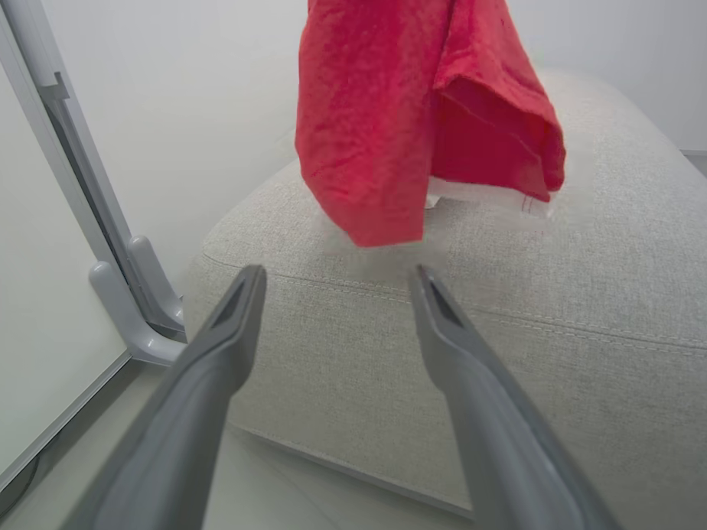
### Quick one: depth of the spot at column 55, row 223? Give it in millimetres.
486

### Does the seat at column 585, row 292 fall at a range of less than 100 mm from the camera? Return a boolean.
False

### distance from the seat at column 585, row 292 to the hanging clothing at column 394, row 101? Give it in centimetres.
18.8

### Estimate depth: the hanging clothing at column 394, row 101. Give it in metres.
0.190

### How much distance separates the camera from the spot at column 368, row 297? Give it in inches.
11.8

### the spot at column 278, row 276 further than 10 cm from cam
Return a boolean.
True

